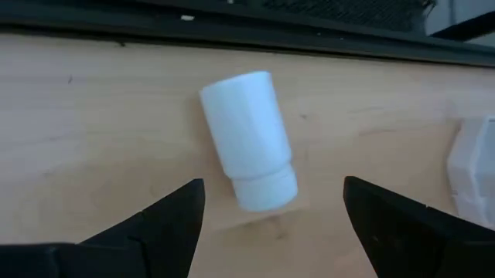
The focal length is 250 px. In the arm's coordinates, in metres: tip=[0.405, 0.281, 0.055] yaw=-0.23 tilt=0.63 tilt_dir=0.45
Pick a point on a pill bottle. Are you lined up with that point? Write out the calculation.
Pill bottle: pixel (249, 139)
Where the gripper would land, going straight down: (240, 177)
Error right in the image ≈ 0.001 m
Error up in the image ≈ 0.021 m
Image right, in the arm's axes = (cos(yaw), sin(yaw)) = (cos(-0.23), sin(-0.23)) = (0.974, -0.228)
Image up, in the arm's axes = (-sin(yaw), cos(yaw)) = (0.228, 0.974)
Move = error right * image right + error up * image up = 0.001 * (0.974, -0.228) + 0.021 * (0.228, 0.974) = (0.006, 0.020) m
Target = tip + move = (0.405, 0.281) + (0.006, 0.020) = (0.411, 0.301) m
Distance to move = sqrt(0.006^2 + 0.020^2) = 0.021 m
Lined up (within 0.02 m)? 0.021 >= 0.02, so no
